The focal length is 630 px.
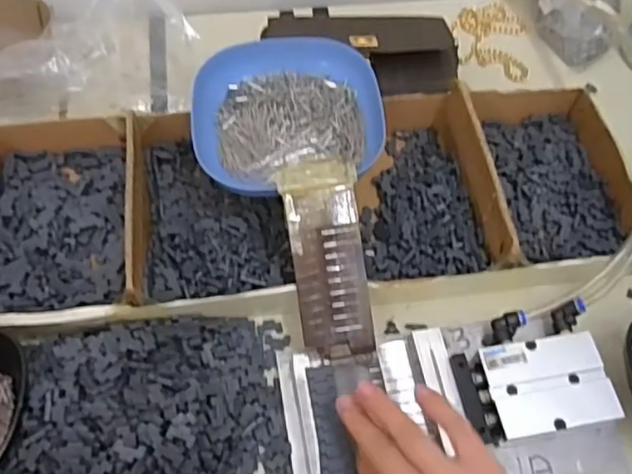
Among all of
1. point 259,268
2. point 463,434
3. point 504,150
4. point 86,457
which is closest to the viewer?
point 463,434

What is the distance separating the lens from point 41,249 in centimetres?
47.5

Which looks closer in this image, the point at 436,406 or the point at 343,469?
the point at 436,406

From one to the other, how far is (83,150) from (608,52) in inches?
19.51

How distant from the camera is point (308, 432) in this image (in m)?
0.411

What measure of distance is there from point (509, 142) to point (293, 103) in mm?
196

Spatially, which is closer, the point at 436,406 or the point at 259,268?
the point at 436,406

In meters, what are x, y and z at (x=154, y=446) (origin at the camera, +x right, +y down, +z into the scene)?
(-0.099, 0.128, 0.389)

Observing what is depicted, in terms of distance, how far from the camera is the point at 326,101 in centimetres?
50.5

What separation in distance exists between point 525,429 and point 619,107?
0.344m

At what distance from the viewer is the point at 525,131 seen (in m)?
0.558

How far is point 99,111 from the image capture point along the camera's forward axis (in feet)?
1.852

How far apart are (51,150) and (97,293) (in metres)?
0.145

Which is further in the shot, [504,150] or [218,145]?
[504,150]

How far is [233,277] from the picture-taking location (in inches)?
18.33

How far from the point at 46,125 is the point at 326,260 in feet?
0.855

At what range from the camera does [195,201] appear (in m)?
0.513

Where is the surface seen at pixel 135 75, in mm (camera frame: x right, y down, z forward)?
(-166, -149, 585)

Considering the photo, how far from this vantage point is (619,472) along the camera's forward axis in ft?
1.371

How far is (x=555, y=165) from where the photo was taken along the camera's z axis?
1.767 feet

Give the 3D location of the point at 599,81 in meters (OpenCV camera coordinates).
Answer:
(0.274, -0.150, 0.599)

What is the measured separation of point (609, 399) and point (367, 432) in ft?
0.567

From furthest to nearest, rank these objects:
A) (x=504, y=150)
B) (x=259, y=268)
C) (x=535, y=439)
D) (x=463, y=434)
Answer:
1. (x=504, y=150)
2. (x=259, y=268)
3. (x=535, y=439)
4. (x=463, y=434)
